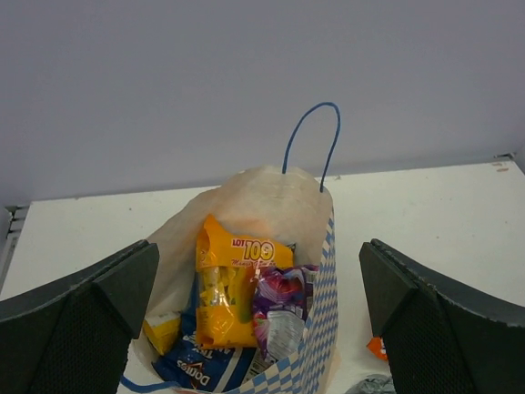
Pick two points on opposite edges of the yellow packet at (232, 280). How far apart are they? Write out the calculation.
Physical span ~ 15.7 cm
Edges: (205, 348), (251, 236)
Span in pixels = sqrt((251 - 205)**2 + (348 - 236)**2) = 121 px
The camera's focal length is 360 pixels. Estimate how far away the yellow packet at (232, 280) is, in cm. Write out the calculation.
Depth = focal length * physical span / span in pixels = 360 * 15.7 / 121 = 46.7 cm
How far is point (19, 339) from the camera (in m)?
0.08
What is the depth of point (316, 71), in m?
0.59
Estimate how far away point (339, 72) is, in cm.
60.4
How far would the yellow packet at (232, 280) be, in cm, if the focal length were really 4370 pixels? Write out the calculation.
Depth = focal length * physical span / span in pixels = 4370 * 15.7 / 121 = 567.0 cm
